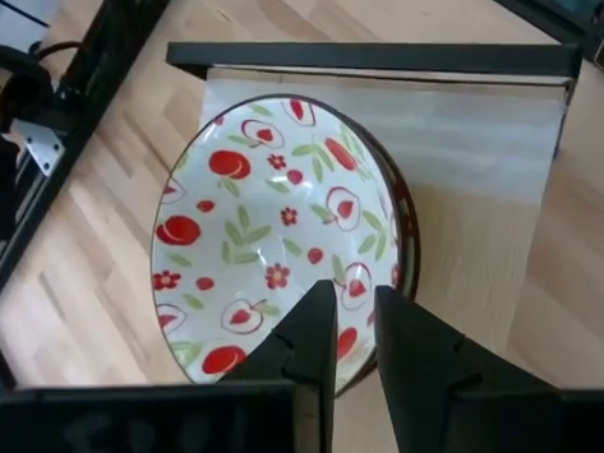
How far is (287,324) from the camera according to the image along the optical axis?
3.09 inches

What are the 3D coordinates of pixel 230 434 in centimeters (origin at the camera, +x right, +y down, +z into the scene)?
(-0.6, 1.8, 3.7)

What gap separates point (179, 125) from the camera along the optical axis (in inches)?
18.71

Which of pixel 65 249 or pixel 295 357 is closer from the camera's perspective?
pixel 295 357

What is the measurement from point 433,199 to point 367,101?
2.48 inches

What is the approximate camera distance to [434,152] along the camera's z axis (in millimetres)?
197

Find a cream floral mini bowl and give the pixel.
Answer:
[279, 239]

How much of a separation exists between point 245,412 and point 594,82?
354 mm

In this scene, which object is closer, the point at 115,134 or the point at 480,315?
the point at 480,315

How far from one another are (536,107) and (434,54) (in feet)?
0.169

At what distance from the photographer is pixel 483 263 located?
18.1cm

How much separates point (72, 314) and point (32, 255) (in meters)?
0.118

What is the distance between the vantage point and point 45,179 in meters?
0.547

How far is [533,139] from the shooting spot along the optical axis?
17.4 cm

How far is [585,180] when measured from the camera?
0.288 metres

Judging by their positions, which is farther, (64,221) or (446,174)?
(64,221)

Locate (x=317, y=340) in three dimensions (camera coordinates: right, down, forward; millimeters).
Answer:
(3, 20, 72)

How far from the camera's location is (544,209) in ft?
0.983
